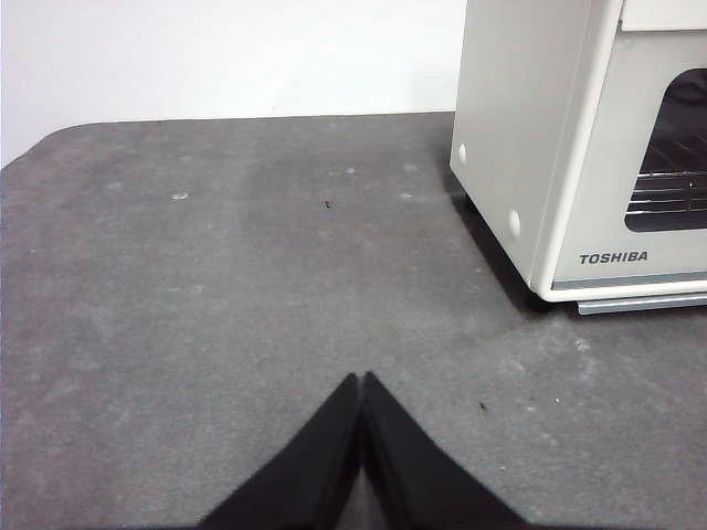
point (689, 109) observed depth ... 25 centimetres
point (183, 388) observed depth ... 28 centimetres
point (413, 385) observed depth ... 28 centimetres
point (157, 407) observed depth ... 27 centimetres
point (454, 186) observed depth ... 51 centimetres
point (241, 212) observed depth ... 47 centimetres
